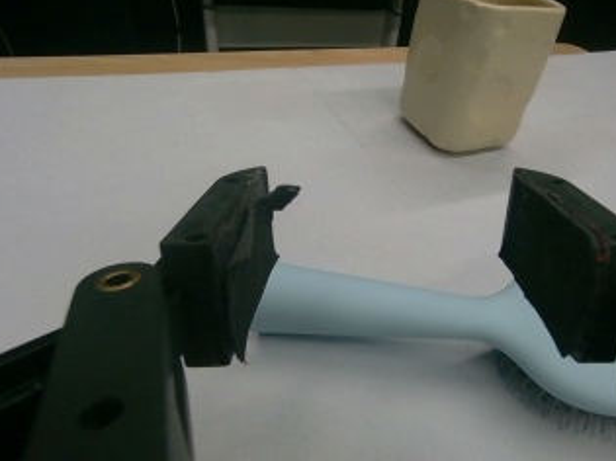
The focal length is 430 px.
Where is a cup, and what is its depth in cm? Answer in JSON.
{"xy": [484, 36], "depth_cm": 26.4}
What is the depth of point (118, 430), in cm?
4.7
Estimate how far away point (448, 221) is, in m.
0.27
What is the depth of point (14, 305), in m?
0.18
